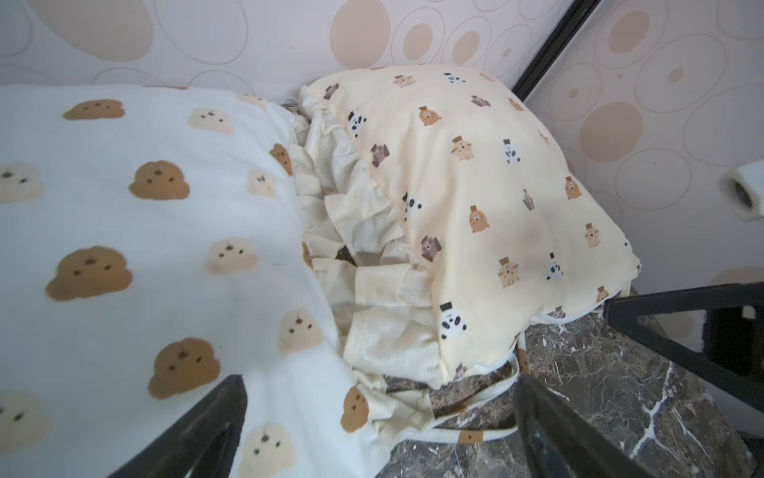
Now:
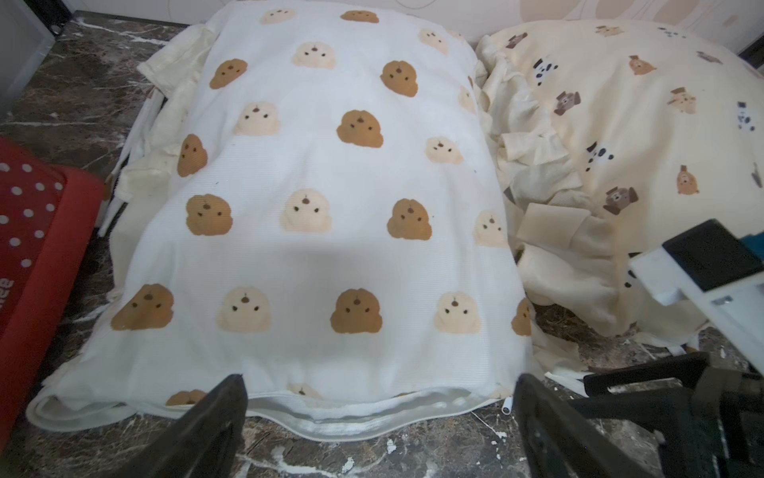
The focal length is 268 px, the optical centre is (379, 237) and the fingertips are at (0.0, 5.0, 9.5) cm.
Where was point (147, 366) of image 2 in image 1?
out of view
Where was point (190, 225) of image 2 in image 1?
out of view
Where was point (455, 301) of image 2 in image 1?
[265, 435]
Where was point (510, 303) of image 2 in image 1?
[335, 404]
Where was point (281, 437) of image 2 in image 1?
out of view
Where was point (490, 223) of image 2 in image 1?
[296, 324]
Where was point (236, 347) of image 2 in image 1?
out of view
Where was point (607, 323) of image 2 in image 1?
[434, 379]
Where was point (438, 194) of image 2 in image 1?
[228, 313]
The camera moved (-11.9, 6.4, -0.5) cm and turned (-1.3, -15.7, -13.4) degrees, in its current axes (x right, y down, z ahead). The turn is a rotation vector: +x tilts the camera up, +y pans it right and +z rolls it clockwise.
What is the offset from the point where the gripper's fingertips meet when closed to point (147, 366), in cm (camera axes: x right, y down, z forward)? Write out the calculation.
Same point in image 1: out of view, so can't triangulate
Depth by eye ≈ 19.3 cm
Right of the camera ≈ -16.8 cm
Down from the camera ≈ 8.7 cm
From the fingertips = (right, down, depth) − fingertips = (-16.8, 8.7, 19.3) − (0.0, 5.0, 9.5) = (-16.8, 3.7, 9.8) cm
Between the fingers? no
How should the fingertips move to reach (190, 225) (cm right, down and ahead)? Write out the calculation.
Same point in image 1: out of view, so can't triangulate
Depth by eye ≈ 21.5 cm
Right of the camera = (x − centre x) × depth / focal length = (190 − 379) × 21.5 / 268 = -15.2 cm
Down from the camera = (y − centre y) × depth / focal length = (225 − 237) × 21.5 / 268 = -1.0 cm
From the fingertips = (right, down, depth) − fingertips = (-15.2, -1.0, 21.5) − (0.0, 5.0, 9.5) = (-15.2, -6.0, 12.0) cm
Between the fingers? no
